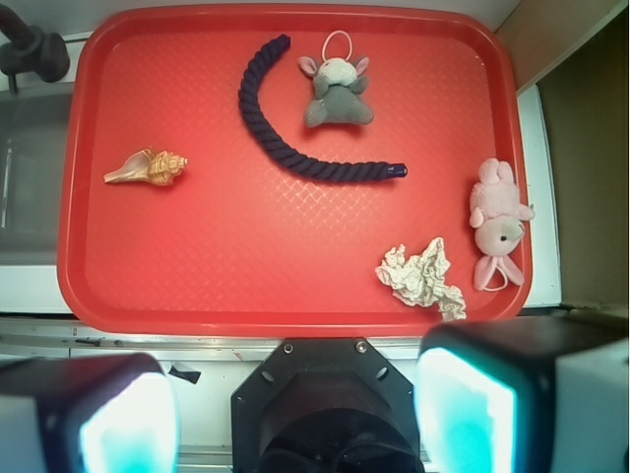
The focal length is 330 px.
Check: the white paper nearer than 20 centimetres to camera?
Nope
Estimate the camera's range to the red tray near (276, 305). Measure in cm. A rough figure will do. Just the number.
28
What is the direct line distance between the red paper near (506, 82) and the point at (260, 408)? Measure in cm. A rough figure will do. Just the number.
Not in the image
Find a pink plush toy. Give the pixel, then the depth in cm.
(497, 221), 27 centimetres
How far does the camera sit from the point at (377, 35)? Measure in cm. A rough figure will do. Just the number.
31
